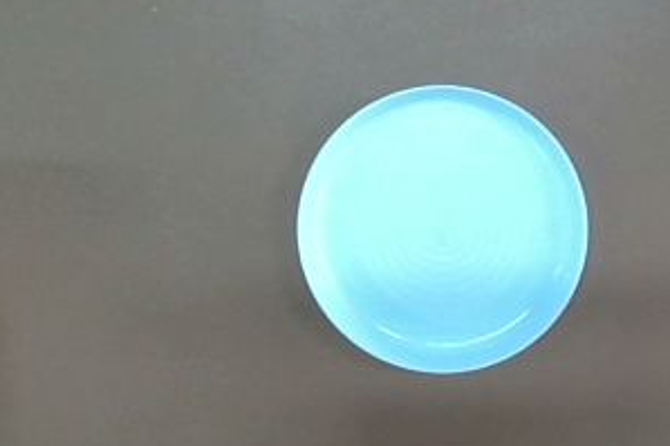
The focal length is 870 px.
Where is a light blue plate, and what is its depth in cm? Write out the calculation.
Pixel: (444, 207)
Edges: (442, 86), (442, 373)
Apparent size = 373 − 86 = 287 px
Physical size ≈ 18.5 cm
Distance = focal length × physical size / apparent size = 870 × 18.5 / 287 = 56.1 cm
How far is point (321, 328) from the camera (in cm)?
58.4
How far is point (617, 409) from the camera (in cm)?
59.9
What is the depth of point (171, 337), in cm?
58.3
